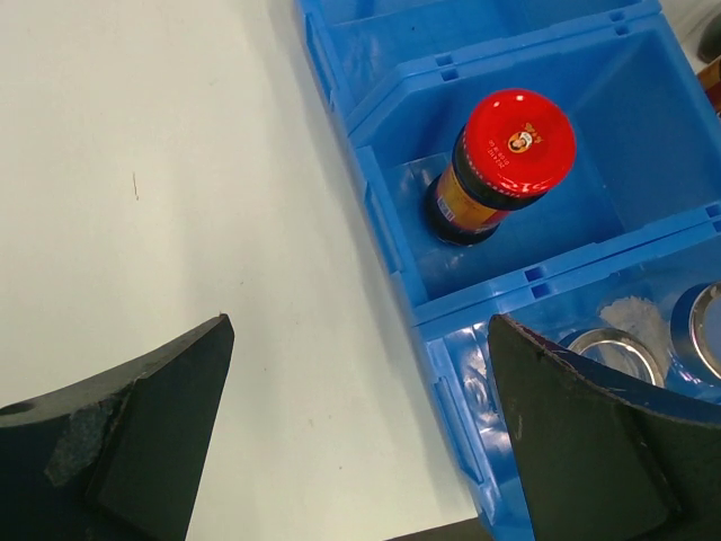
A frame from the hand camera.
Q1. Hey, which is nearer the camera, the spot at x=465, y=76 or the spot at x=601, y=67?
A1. the spot at x=465, y=76

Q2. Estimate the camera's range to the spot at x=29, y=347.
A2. 333 mm

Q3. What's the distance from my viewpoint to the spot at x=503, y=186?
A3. 249 mm

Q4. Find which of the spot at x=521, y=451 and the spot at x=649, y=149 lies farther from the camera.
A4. the spot at x=649, y=149

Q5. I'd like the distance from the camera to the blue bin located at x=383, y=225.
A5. 331 mm

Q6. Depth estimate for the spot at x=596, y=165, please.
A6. 404 mm

